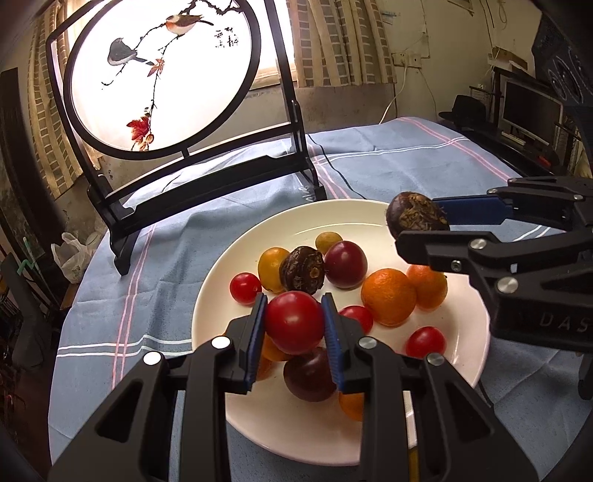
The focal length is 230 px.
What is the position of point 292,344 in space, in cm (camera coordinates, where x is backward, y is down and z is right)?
(-9.7, 4.6, 0.0)

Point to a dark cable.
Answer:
(334, 171)

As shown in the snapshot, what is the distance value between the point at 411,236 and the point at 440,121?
4.311 ft

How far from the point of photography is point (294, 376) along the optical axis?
0.126 metres

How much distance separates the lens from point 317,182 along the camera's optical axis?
317 millimetres

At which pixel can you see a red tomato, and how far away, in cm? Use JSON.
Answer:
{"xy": [294, 322], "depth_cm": 9.7}

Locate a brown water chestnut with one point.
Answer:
[302,270]

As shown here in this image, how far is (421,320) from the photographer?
0.536 ft

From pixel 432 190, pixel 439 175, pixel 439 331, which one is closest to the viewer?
pixel 439 331

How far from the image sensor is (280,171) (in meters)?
0.344

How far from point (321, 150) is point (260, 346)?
1.405 ft

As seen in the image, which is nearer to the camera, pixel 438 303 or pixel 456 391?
pixel 456 391

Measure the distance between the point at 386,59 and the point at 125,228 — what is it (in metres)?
1.019

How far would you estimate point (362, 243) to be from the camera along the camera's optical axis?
0.240 meters

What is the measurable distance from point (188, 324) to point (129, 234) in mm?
238

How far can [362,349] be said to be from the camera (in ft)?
0.237

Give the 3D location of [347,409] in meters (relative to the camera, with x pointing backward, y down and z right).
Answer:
(-0.109, 0.101, 0.033)

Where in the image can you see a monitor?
(530, 111)

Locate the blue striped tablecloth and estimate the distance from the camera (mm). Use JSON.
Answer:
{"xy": [389, 167], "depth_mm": 367}

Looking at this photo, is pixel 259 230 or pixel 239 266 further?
pixel 259 230

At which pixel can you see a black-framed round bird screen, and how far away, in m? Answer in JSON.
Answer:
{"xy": [159, 74], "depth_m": 0.201}

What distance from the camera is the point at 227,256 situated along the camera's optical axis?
0.743 ft

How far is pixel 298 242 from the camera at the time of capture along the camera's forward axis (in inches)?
9.95
